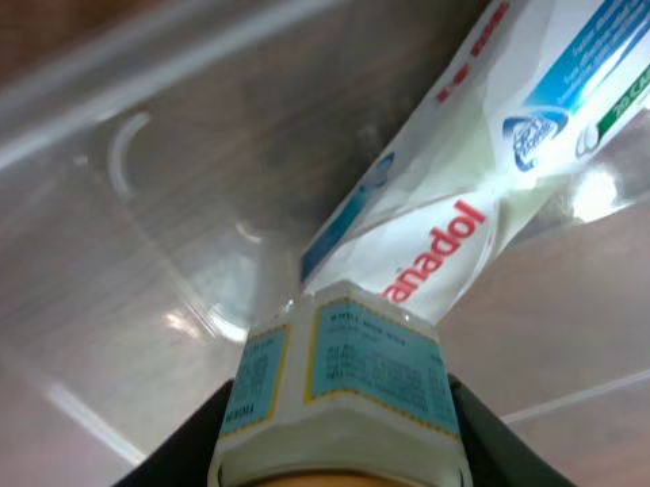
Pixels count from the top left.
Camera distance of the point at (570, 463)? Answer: Roughly 266 mm.
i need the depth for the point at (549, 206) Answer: It's about 168 mm away.
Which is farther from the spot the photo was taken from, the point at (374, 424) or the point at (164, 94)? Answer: The point at (164, 94) sits farther back.
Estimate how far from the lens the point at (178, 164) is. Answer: Roughly 154 mm.
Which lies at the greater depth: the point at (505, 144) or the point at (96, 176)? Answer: The point at (96, 176).
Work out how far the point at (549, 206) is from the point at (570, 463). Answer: Roughly 193 mm in a straight line.
